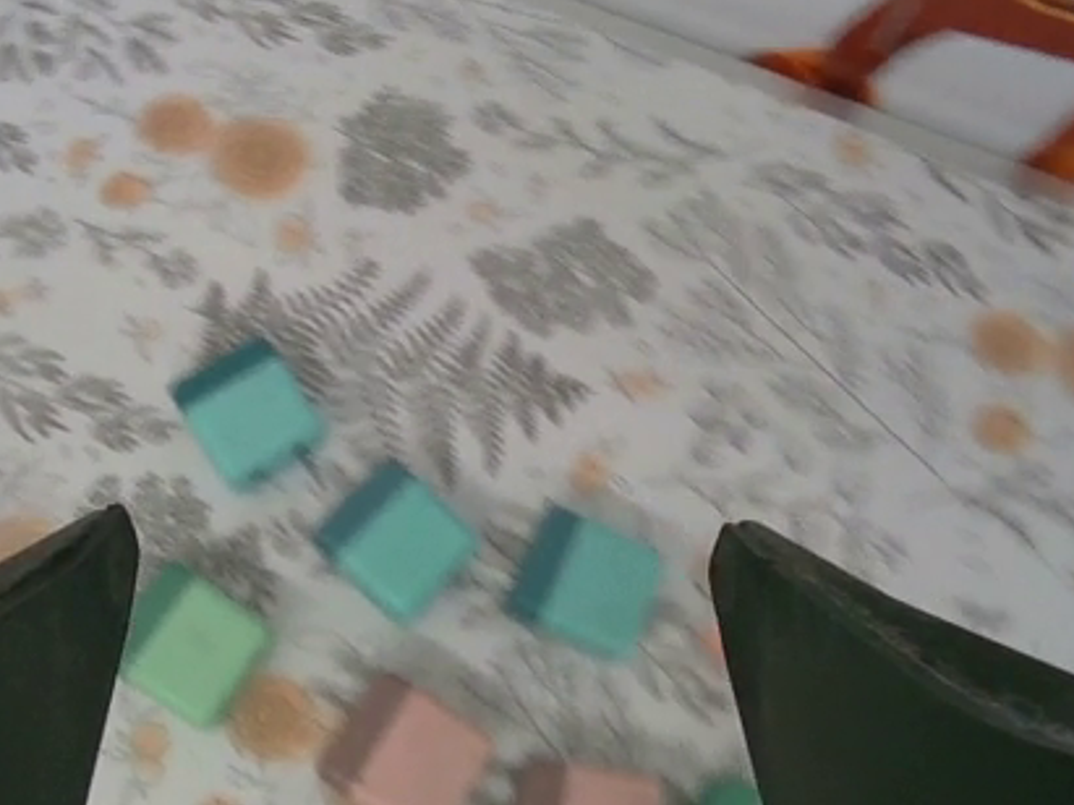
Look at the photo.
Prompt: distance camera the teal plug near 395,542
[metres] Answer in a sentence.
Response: Measured from the camera, the teal plug near 395,542 is 0.355 m away.

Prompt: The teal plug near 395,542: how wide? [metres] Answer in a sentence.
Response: The teal plug near 395,542 measures 0.046 m across.

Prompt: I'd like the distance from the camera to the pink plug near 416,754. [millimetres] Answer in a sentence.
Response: The camera sees the pink plug near 416,754 at a depth of 332 mm.

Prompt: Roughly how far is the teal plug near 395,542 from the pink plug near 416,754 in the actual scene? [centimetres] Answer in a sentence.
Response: In the real scene, the teal plug near 395,542 and the pink plug near 416,754 are separated by 7.0 cm, point to point.

